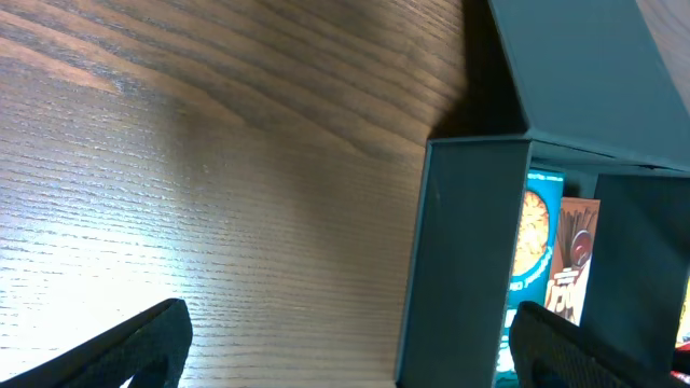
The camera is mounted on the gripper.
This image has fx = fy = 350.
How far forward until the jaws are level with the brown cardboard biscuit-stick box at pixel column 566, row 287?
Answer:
approx. 0.149 meters
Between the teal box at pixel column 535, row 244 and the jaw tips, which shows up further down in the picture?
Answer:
the jaw tips
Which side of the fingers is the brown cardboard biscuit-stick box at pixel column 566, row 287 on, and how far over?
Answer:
right by 0.177 meters
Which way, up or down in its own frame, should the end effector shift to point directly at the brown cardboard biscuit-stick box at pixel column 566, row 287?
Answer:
down
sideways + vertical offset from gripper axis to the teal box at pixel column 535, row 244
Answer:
right by 0.128 meters, down by 0.063 meters
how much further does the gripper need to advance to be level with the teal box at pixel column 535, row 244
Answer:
approx. 0.128 meters
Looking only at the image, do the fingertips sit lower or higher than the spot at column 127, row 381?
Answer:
higher
